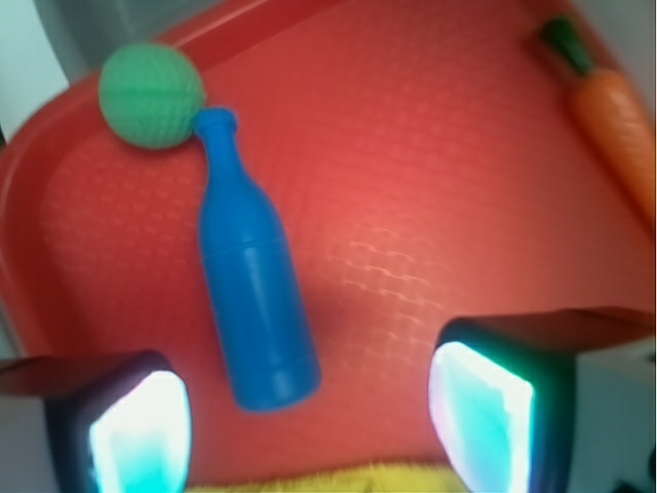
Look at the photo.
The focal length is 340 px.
How far does the smooth blue bottle lie from the point of view of this shot?
(A) 5.4 centimetres (B) 10.8 centimetres (C) 2.7 centimetres
(B) 10.8 centimetres
Estimate the smooth blue bottle's real width, not how big it looks in the image.
(A) 2.9 centimetres (B) 1.4 centimetres
(A) 2.9 centimetres
What would the smooth blue bottle measure tip to tip?
(A) 42.1 centimetres (B) 17.0 centimetres (C) 10.8 centimetres (D) 26.8 centimetres
(C) 10.8 centimetres
